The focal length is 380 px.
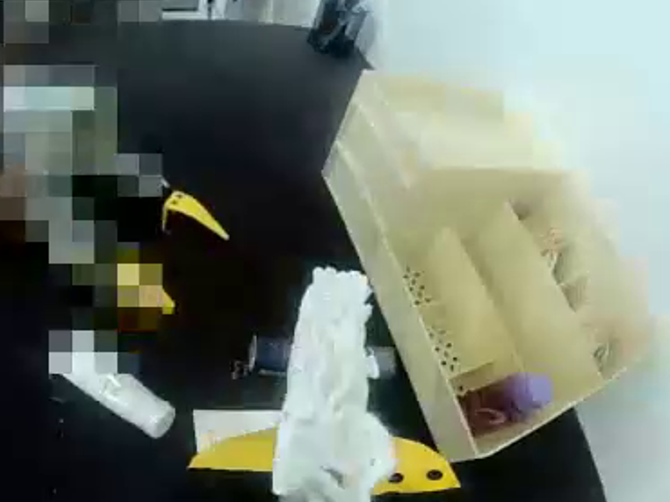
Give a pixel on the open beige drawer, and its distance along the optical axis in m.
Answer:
(511, 338), 0.338 m

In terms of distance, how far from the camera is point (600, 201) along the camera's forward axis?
33.6 centimetres

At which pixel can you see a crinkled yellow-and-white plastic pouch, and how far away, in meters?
[331, 455], 0.072 meters

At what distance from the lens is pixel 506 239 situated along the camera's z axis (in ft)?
1.18

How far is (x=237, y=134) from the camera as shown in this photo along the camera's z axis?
449mm

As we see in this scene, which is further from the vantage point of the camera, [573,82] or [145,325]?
[573,82]

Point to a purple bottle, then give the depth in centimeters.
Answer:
(508, 398), 25.7 centimeters

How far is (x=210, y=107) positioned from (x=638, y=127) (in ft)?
1.67

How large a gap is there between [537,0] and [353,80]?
0.35 meters

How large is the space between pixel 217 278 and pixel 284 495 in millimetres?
283

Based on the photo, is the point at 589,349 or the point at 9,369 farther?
the point at 589,349

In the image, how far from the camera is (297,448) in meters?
0.07

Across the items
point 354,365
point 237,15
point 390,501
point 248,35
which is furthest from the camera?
point 237,15

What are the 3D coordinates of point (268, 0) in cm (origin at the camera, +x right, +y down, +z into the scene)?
(-24.0, -91.8, 116.8)

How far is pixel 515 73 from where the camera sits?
405 millimetres

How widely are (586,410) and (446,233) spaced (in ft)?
0.94

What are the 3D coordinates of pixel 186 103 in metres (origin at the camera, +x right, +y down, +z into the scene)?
(-0.196, -0.197, 0.455)

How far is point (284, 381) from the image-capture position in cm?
29.6

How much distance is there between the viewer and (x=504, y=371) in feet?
1.01

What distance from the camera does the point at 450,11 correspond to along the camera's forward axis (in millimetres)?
477
